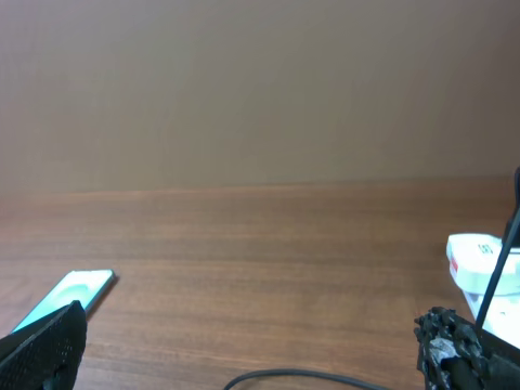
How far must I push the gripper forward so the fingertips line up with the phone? roughly 0.262m
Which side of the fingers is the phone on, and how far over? left: 0.210m
